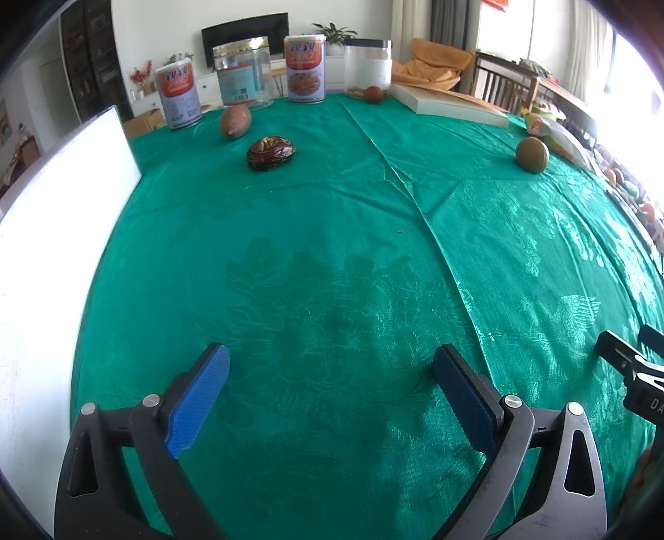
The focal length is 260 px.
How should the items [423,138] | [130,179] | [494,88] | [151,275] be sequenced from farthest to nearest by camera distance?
[494,88], [423,138], [130,179], [151,275]

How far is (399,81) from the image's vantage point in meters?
1.350

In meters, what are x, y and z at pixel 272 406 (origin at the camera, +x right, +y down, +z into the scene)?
(-0.025, 0.058, 0.101)

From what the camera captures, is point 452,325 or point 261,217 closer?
point 452,325

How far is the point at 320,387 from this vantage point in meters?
0.107

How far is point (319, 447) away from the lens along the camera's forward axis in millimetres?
90

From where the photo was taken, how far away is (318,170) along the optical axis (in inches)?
8.31

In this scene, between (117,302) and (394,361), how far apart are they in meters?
0.179

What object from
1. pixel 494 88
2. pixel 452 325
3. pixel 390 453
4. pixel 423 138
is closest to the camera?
pixel 390 453

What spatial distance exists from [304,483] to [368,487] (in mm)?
27

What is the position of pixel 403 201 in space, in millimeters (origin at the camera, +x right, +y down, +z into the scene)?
(57, -55, 183)

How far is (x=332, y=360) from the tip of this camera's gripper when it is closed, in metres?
0.017

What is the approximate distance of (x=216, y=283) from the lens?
141 mm

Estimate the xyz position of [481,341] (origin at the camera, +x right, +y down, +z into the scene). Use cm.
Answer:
(8.1, 3.5, 11.5)

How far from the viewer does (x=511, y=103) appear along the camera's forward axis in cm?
124.9

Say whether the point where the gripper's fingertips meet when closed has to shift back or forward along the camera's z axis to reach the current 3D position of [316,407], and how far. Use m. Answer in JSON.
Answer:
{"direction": "back", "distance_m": 0.029}

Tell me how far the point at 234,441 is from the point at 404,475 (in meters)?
0.075

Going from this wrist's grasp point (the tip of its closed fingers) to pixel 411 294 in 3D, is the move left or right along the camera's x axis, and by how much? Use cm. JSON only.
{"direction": "right", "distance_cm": 4.6}

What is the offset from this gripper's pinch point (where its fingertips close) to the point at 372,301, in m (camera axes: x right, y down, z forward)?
(0.023, -0.021, 0.003)

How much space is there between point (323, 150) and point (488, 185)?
0.169m

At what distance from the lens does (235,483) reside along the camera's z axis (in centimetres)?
7.8

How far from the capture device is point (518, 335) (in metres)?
0.116

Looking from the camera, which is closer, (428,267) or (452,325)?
(452,325)

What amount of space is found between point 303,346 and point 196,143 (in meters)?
0.303

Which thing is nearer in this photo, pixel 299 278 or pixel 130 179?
pixel 299 278

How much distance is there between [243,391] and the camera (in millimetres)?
105

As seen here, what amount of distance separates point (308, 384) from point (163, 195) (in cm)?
21.8
